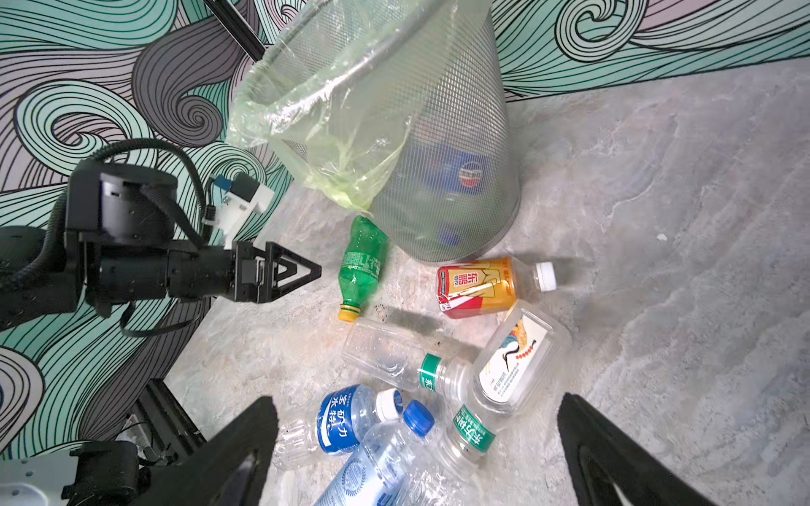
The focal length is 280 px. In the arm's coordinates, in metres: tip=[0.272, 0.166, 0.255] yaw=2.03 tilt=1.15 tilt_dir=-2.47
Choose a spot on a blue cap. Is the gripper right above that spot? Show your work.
Blue cap: pixel (417, 417)
Going straight down, the gripper lands at: (524, 449)
Gap right in the picture: about -0.094 m
Gap up in the picture: about 0.028 m
Picture right, in the arm's axes = (cos(yaw), sin(yaw)) = (cos(2.03), sin(2.03)) = (-0.443, 0.896)
Picture up, in the arm's axes = (-sin(yaw), cos(yaw)) = (-0.896, -0.443)
Move = gap right * picture right + gap up * picture up = -0.094 * (-0.443, 0.896) + 0.028 * (-0.896, -0.443) = (0.017, -0.097) m
Goal = tip + move = (0.272, 0.166) + (0.017, -0.097) = (0.289, 0.069) m
Length of the move = sqrt(0.017^2 + (-0.097)^2) = 0.098 m
Lined up (within 0.02 m)? 0.098 >= 0.02, so no
